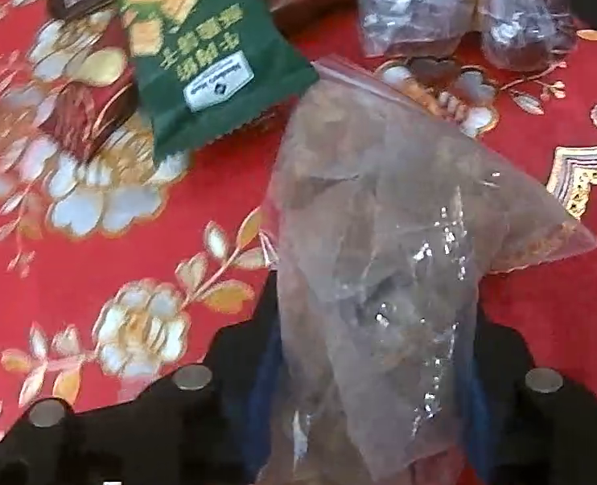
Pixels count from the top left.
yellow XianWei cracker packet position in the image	no yellow XianWei cracker packet in view
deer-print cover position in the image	no deer-print cover in this image
